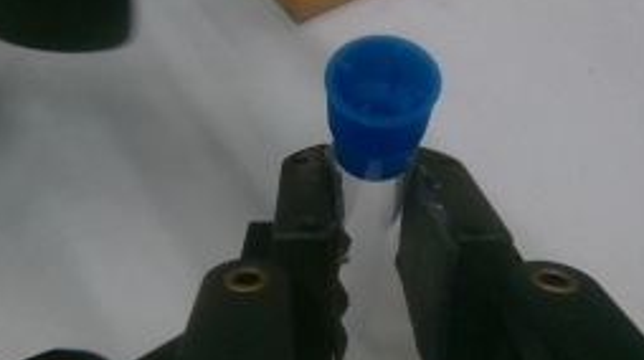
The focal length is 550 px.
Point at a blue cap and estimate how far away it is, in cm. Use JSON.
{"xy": [384, 77], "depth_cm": 7.4}
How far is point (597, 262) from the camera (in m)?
0.218
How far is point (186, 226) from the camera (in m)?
0.227
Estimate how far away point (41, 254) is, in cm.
21.9
